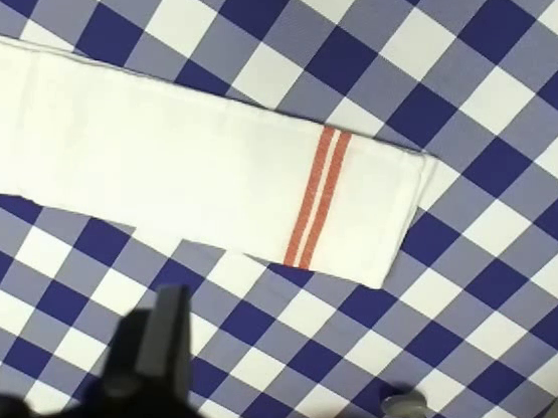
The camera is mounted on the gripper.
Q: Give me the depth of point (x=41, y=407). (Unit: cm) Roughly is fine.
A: 79 cm
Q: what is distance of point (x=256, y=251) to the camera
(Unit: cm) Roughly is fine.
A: 68 cm
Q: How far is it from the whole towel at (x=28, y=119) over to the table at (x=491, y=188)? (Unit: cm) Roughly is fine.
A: 40 cm
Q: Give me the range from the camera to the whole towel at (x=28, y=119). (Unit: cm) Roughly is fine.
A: 62 cm
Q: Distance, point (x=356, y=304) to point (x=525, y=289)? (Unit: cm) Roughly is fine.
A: 16 cm
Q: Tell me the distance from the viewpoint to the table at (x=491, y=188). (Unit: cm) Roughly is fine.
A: 64 cm
